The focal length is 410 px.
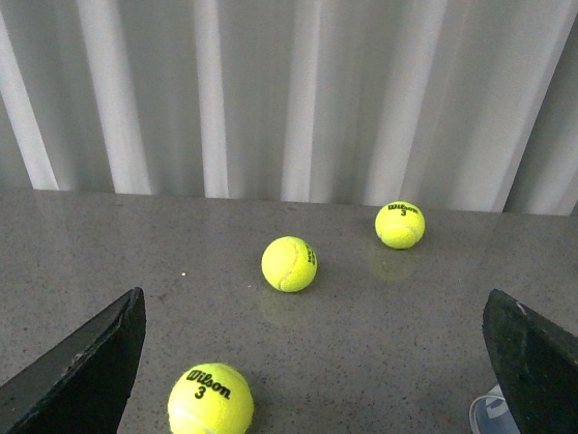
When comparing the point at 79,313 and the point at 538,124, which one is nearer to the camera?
the point at 79,313

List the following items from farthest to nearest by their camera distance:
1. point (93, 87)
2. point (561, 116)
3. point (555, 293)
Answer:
1. point (561, 116)
2. point (93, 87)
3. point (555, 293)

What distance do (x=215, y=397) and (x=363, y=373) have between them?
0.17 meters

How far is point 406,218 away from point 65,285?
44.9cm

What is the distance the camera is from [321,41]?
567 millimetres

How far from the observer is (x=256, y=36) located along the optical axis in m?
0.58

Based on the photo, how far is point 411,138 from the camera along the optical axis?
25.51 inches

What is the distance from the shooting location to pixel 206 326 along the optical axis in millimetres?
448

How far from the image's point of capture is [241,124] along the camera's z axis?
0.64 metres

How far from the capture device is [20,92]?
1.911 ft

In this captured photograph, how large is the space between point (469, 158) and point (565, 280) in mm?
228

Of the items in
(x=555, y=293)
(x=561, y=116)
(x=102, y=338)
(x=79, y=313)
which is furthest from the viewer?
(x=561, y=116)

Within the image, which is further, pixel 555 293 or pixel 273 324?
pixel 555 293

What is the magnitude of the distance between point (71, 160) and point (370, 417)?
601 mm

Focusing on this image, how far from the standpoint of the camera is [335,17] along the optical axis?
0.56 meters

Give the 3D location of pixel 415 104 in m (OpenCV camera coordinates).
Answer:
(0.189, -0.168, 0.623)

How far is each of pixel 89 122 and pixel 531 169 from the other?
0.73 meters

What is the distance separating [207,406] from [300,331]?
0.547ft

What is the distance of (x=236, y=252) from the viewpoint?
56.9cm

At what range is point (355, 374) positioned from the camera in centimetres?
41.1

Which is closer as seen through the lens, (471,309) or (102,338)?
(102,338)

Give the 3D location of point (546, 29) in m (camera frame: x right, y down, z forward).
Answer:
(0.346, -0.253, 0.567)

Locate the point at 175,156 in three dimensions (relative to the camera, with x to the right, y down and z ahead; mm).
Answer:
(-192, -102, 694)
